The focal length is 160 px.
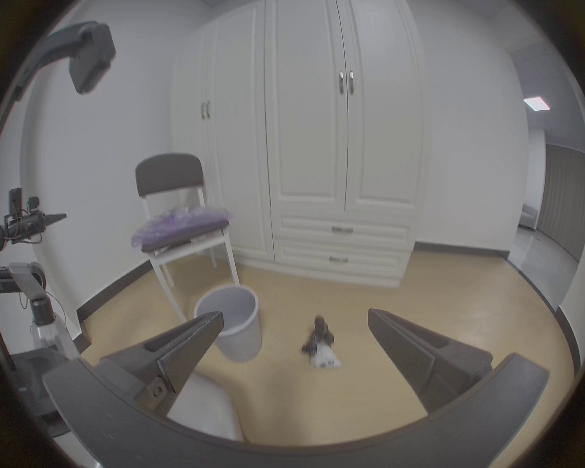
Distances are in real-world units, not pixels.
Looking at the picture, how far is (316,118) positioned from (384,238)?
67.5 cm

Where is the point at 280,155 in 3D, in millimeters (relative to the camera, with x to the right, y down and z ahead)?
(-58, -396, 739)

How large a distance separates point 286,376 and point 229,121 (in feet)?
4.007

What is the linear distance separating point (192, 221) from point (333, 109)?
0.782 metres

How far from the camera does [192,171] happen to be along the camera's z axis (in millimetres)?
794

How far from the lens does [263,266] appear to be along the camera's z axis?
42.50 inches

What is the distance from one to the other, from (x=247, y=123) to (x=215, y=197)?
504 mm

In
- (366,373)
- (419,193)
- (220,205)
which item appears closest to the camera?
(366,373)

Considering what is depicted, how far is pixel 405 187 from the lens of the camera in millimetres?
624

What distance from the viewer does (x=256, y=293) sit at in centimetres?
87.0

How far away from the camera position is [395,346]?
0.199ft

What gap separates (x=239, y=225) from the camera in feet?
3.239

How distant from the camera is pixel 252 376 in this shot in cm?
44.6

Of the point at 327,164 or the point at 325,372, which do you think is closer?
the point at 325,372

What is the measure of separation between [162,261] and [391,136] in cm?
109.5

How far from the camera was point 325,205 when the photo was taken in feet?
2.538

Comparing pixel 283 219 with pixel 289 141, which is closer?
pixel 289 141

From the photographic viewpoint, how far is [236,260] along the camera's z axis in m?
1.138

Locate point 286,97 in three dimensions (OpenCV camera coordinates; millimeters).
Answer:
(-28, -655, 607)

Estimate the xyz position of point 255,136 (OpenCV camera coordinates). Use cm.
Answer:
(-19.0, -51.1, 72.9)

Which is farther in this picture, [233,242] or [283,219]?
[233,242]

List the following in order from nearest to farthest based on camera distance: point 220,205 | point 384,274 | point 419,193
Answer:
1. point 419,193
2. point 384,274
3. point 220,205

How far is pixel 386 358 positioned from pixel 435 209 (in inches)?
48.09
